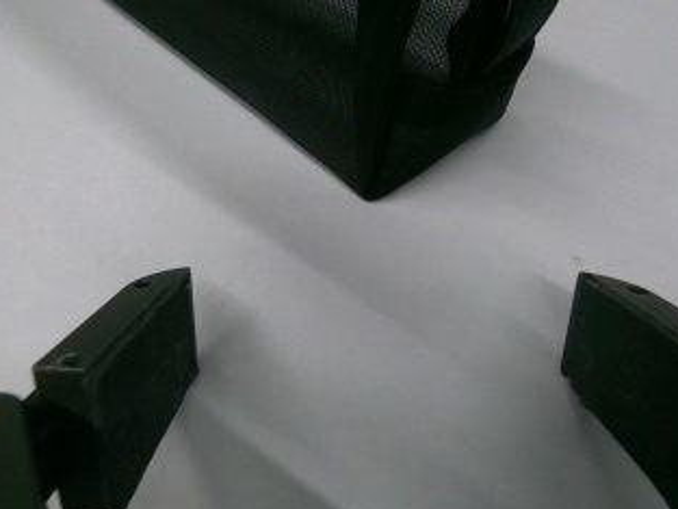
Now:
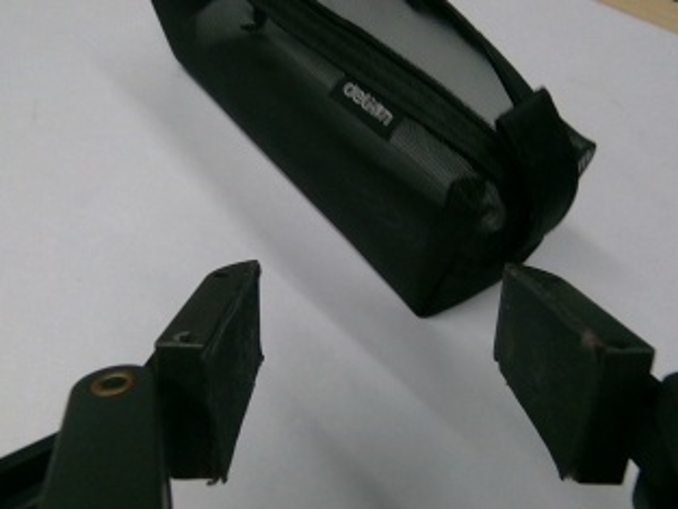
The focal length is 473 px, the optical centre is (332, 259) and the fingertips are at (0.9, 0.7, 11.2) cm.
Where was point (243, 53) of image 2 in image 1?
out of view
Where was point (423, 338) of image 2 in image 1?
[378, 232]
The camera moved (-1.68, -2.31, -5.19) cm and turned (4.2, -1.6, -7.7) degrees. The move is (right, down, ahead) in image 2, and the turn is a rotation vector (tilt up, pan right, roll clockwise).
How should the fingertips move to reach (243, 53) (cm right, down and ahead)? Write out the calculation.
Match in image 1: out of view, so can't triangulate
Depth ≈ 18.6 cm
Right of the camera = (x − centre x) × depth / focal length = (243 − 332) × 18.6 / 473 = -3.5 cm
Down from the camera = (y − centre y) × depth / focal length = (53 − 259) × 18.6 / 473 = -8.1 cm
From the fingertips = (right, down, depth) − fingertips = (-3.5, -8.1, 18.6) − (0.9, 0.7, 11.2) = (-4.4, -8.8, 7.4) cm
Would the fingertips close on that exact spot? no
